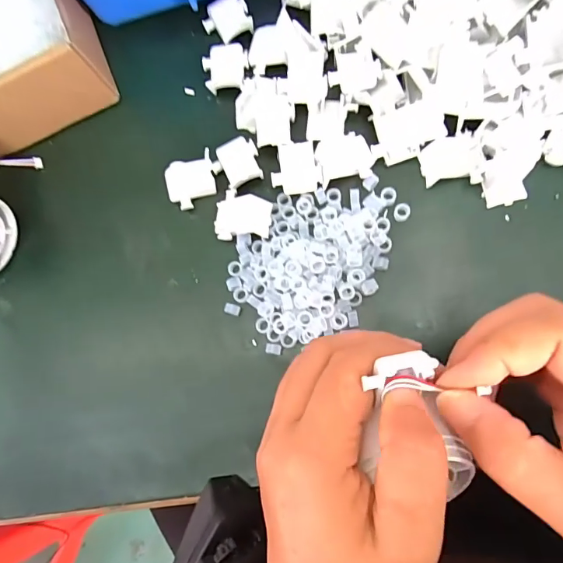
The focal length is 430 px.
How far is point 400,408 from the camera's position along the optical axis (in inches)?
6.25

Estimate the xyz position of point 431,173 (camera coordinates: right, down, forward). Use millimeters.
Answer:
(87, -62, 252)

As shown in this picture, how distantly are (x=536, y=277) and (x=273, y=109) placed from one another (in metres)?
0.18

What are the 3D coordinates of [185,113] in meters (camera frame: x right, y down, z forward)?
(-0.062, -0.108, 0.287)

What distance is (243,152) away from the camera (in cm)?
26.7

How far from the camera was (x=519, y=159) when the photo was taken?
24.0 cm

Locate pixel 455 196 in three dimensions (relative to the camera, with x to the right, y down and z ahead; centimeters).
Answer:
(9.9, -4.8, 24.9)

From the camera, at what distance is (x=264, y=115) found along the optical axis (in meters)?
0.26

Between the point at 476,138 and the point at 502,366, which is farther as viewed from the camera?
the point at 476,138

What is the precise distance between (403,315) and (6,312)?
0.823 feet

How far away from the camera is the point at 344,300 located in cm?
24.1

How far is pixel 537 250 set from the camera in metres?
0.24

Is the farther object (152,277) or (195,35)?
(195,35)

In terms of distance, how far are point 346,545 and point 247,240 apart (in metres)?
0.17

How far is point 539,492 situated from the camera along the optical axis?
0.470ft

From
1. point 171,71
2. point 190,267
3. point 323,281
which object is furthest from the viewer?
point 171,71

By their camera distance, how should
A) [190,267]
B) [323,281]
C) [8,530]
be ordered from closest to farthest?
[323,281] → [190,267] → [8,530]

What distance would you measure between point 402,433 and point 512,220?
0.15 m

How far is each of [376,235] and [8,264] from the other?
0.785ft

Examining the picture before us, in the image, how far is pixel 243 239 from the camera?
0.26 metres

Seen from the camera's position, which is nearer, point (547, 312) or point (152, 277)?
point (547, 312)

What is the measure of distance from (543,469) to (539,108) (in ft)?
0.60

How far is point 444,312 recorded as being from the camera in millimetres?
238
